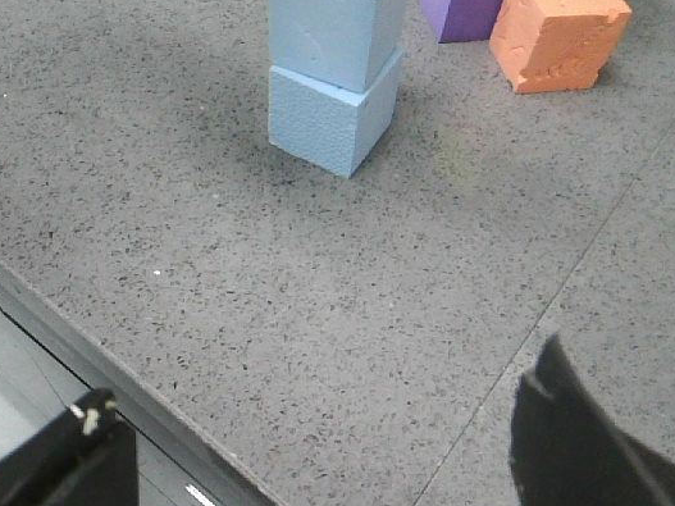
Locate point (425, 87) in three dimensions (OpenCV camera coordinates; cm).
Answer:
(6.3, -11.9, 45.9)

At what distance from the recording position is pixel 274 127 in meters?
0.398

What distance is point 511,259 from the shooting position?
37.2cm

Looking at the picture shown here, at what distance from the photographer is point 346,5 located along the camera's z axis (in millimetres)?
318

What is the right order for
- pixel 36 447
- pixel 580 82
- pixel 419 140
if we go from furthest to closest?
pixel 580 82, pixel 419 140, pixel 36 447

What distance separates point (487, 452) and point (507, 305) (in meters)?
0.086

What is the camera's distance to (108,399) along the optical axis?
10.6 centimetres

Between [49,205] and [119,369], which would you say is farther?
[49,205]

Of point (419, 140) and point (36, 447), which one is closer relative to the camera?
point (36, 447)

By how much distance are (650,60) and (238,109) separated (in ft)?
1.041

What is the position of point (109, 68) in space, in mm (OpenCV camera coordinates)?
(-161, -130, 441)

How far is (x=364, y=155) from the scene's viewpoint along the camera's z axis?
1.318 ft

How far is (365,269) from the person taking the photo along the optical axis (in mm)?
358

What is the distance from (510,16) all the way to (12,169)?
349mm

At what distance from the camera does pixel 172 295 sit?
0.336 meters

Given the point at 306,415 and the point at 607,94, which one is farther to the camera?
the point at 607,94

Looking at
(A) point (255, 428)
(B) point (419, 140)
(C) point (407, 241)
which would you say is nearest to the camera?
(A) point (255, 428)

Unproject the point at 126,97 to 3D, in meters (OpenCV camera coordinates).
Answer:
(-0.144, -0.105, 0.425)

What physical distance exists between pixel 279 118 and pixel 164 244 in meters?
0.106

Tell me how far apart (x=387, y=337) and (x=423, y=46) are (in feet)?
0.841

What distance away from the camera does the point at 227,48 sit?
468 millimetres

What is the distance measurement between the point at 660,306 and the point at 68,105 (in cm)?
38.4

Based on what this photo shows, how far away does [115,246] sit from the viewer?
0.352 m
